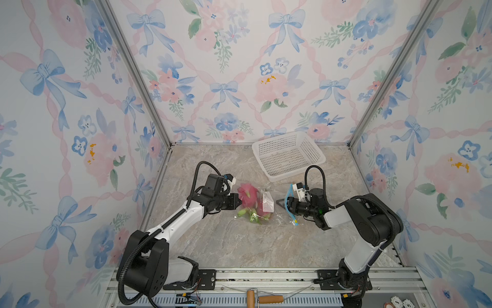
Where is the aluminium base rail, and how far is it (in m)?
(295, 287), 0.743 m
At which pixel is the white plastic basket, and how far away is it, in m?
(284, 156), 1.156 m
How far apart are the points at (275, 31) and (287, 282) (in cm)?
101.8
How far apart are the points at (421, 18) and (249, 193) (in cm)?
96.3
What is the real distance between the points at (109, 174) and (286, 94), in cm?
87.9
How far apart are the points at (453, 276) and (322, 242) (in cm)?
42.6
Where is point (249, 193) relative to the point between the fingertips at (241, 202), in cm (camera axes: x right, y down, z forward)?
3.6, -3.7, 3.0
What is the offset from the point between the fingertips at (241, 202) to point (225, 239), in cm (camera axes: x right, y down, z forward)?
-7.3, 16.4, 0.2
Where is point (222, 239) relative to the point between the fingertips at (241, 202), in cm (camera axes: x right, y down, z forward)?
-8.6, 16.6, 0.1
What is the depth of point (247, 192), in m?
0.877
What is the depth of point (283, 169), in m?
1.090
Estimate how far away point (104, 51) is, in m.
0.718
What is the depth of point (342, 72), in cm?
91.0
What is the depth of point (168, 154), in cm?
120.9
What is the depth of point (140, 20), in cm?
75.1
